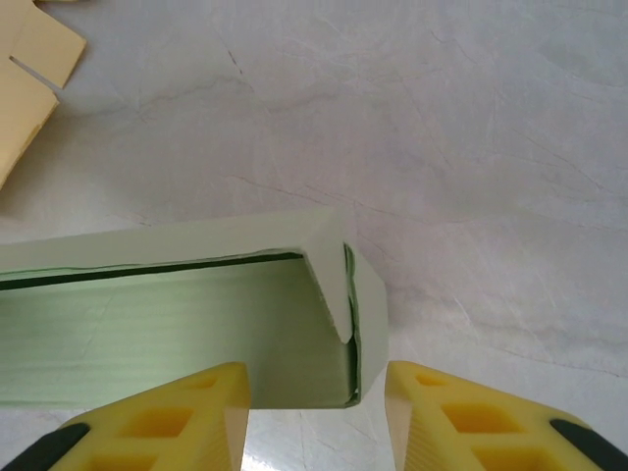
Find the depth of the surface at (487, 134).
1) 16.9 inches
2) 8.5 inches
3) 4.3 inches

2) 8.5 inches

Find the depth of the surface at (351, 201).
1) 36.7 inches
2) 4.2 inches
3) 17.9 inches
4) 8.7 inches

4) 8.7 inches

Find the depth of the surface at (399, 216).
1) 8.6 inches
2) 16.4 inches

1) 8.6 inches

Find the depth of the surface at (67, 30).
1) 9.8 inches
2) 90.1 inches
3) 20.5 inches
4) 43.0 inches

1) 9.8 inches

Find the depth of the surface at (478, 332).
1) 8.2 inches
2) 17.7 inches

1) 8.2 inches

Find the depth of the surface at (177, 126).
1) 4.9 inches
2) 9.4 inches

2) 9.4 inches

